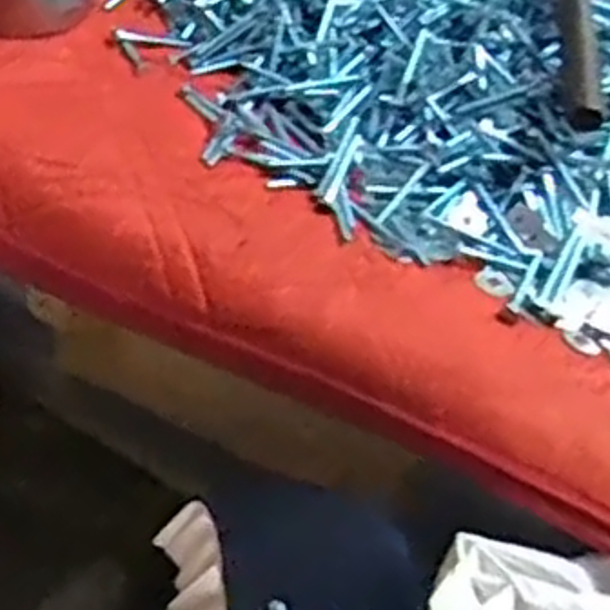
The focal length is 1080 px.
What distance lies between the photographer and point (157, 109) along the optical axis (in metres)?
0.75

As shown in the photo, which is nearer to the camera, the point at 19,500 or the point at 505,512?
the point at 505,512

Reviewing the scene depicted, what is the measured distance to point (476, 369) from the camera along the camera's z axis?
0.64 m

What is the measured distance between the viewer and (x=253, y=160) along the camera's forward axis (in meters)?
0.72

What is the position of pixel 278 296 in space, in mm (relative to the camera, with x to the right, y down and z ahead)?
(-16, -6, 659)

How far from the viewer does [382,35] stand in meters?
0.78

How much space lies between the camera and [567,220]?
0.70m

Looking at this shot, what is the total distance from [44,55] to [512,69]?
341 mm

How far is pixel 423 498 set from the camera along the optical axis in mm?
666

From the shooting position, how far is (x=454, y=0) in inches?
30.77

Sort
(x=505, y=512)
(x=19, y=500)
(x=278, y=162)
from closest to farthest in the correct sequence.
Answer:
1. (x=505, y=512)
2. (x=278, y=162)
3. (x=19, y=500)

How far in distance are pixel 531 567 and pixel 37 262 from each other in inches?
13.42

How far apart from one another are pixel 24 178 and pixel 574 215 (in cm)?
35.0

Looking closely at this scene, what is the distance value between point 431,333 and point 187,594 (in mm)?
228

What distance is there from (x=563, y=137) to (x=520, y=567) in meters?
0.28

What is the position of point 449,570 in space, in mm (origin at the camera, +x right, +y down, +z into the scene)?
(76, 143, 621)

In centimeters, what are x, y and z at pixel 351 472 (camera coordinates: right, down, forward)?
(2.7, 10.3, 69.6)

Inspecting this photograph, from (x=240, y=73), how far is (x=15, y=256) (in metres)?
0.23

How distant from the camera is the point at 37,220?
26.68 inches

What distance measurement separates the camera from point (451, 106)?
0.75 meters

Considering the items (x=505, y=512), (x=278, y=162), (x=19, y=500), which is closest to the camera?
(x=505, y=512)

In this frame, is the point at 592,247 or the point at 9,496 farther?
the point at 9,496
